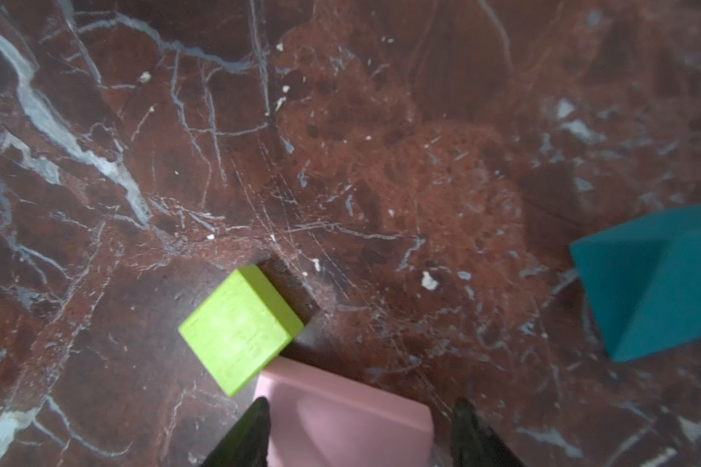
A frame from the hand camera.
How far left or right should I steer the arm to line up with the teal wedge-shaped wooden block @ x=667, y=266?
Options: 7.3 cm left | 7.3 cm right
7.3 cm right

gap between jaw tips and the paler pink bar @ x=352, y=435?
0.8 cm

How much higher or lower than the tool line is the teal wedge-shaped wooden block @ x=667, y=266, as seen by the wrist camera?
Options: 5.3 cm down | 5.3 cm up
5.3 cm up

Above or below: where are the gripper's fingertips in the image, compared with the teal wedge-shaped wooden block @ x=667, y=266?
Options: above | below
below

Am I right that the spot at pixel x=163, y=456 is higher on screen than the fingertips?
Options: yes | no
no

